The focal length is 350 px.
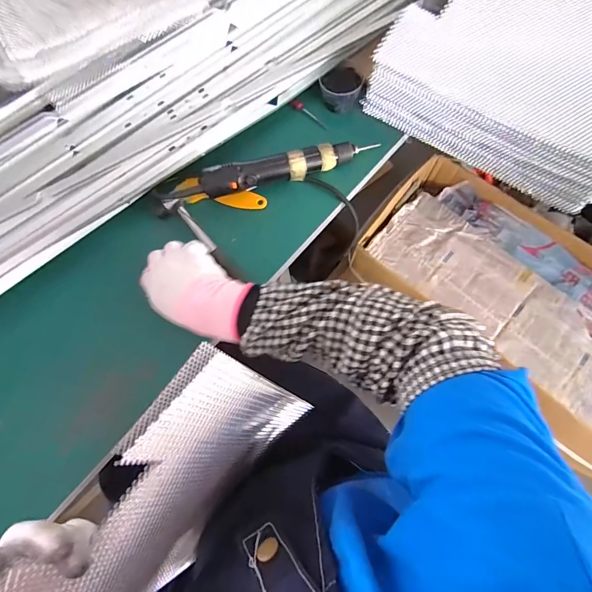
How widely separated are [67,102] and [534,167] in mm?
617

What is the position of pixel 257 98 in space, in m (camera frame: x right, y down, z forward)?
(-0.054, -0.276, 0.488)

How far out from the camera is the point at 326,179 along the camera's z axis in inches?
19.99

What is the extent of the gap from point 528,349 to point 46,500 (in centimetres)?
78.9

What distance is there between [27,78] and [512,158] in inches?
24.18

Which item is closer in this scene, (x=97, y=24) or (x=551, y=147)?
(x=97, y=24)

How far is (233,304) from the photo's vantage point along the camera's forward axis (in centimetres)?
36.3

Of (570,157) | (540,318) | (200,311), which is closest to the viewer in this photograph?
(200,311)

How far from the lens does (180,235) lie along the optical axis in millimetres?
542

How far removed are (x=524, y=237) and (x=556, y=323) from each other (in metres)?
0.165

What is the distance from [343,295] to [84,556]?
275 mm

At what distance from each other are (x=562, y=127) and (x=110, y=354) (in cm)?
72.0

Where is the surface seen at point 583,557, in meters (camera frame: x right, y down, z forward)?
(0.110, 0.100, 0.133)

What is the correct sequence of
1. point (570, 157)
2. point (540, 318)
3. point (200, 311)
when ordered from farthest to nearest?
point (540, 318) → point (570, 157) → point (200, 311)

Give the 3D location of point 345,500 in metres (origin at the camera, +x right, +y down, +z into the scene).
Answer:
(0.035, 0.146, 0.250)

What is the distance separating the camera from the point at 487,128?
0.484m

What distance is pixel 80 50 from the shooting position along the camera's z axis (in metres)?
0.409

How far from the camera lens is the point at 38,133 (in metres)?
0.450

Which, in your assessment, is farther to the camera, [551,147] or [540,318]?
[540,318]

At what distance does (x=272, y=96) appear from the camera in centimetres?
50.2

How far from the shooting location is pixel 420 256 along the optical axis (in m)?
0.647

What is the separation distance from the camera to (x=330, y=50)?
0.505 meters

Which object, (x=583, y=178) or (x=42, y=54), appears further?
(x=583, y=178)
